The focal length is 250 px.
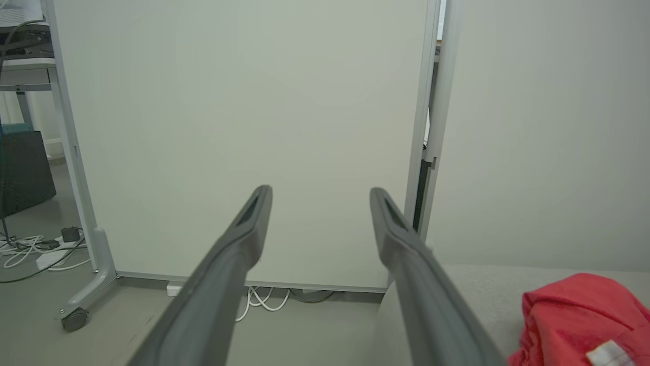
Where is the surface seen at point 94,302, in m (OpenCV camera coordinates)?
(-0.764, 0.406, 0.796)

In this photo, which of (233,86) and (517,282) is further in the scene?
(233,86)

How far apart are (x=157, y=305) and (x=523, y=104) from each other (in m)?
1.21

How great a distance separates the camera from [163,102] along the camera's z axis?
0.66 meters

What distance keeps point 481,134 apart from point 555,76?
21.1 cm

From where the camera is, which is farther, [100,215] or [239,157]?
[100,215]

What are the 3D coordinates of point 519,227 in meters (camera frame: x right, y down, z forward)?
(0.564, 0.132, 0.693)

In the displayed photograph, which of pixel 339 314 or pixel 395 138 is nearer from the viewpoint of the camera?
pixel 395 138

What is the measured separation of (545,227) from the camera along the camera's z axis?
0.69 meters

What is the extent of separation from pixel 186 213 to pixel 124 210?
0.21 meters

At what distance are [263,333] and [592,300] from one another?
73.1 centimetres

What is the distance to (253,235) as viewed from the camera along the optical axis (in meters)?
0.08

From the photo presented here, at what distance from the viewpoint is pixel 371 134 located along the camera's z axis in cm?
64.9

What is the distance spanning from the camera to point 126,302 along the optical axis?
0.80 m

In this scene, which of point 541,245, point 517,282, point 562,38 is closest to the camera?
point 517,282

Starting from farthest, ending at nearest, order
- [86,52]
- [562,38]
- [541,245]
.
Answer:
[541,245] → [86,52] → [562,38]

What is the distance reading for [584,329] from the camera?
0.20 meters

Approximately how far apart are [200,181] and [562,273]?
852mm

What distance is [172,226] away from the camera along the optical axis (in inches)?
30.24

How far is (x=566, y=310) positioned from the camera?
0.711 feet

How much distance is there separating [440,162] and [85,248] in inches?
59.24

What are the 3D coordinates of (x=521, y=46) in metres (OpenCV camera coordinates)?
(0.464, -0.315, 0.557)

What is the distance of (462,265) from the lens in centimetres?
47.9
